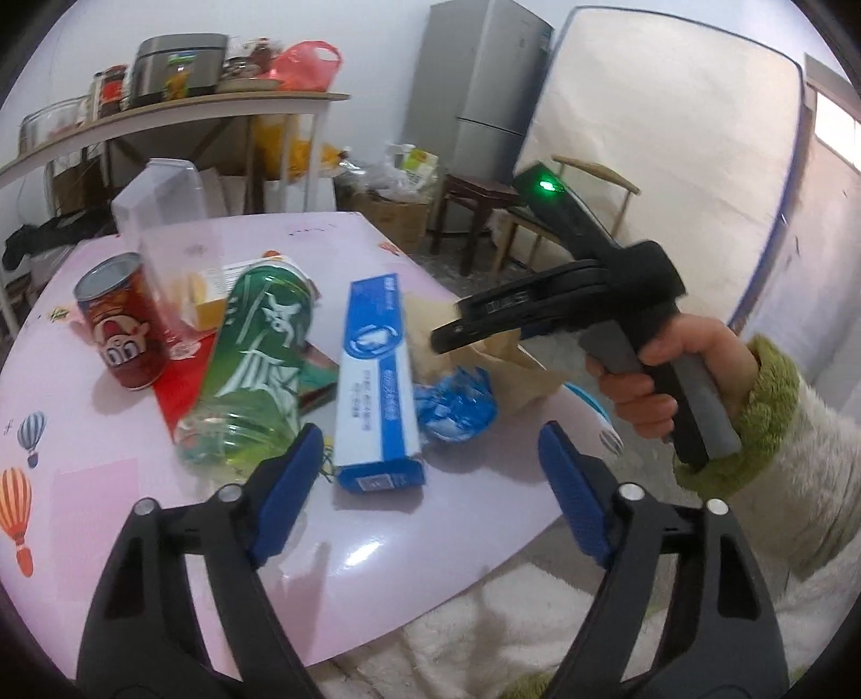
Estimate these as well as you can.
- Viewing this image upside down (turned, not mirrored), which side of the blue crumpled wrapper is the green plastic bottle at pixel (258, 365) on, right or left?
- Right
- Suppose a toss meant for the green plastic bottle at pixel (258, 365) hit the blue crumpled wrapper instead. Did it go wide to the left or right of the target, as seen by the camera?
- Right
